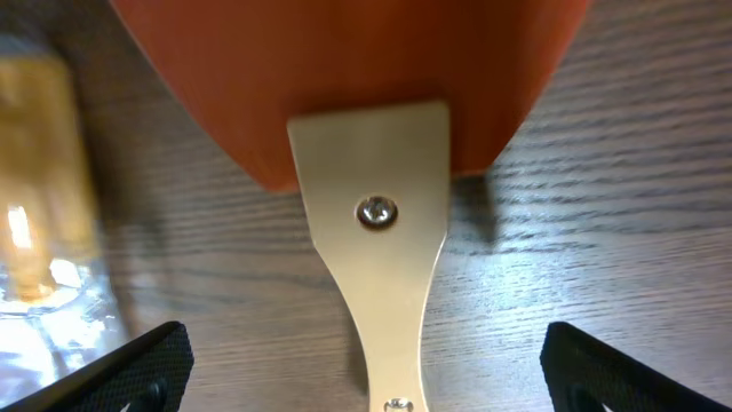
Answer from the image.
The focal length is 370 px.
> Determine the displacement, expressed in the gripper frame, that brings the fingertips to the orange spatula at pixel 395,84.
right by 0.7 cm / up by 6.2 cm / forward by 0.5 cm
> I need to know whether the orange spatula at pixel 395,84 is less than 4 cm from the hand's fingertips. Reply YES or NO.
NO
